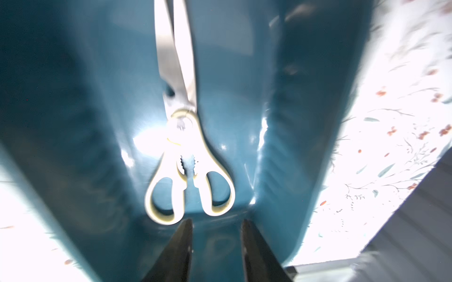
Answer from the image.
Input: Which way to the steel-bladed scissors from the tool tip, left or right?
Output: left
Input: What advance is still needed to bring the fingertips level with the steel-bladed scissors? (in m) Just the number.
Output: 0.064
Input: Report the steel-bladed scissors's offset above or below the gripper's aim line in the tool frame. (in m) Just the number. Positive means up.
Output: +0.090
